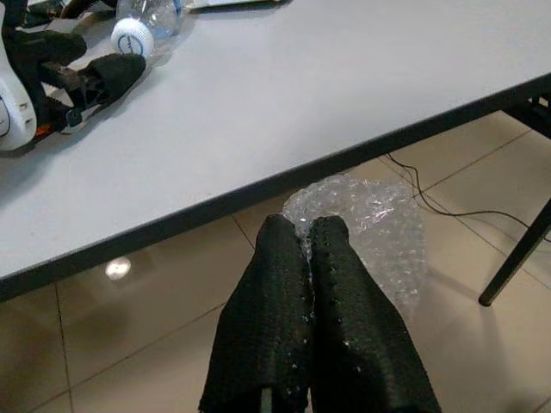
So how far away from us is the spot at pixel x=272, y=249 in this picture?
7.4 centimeters.

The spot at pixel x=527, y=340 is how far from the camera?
78.1 centimeters.

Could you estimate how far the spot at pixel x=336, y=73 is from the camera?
24.6 centimeters.

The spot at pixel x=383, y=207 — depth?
11.8 centimeters.

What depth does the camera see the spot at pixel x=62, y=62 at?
22.0 centimeters.

